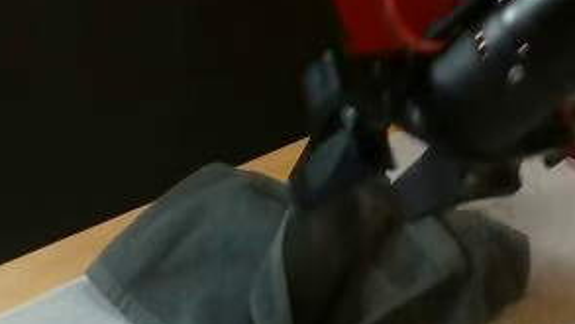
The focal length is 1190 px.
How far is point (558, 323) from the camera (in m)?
0.703
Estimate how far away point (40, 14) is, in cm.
87.5
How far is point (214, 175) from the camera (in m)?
0.766
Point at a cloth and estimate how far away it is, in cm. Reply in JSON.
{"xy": [336, 299], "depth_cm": 68.9}
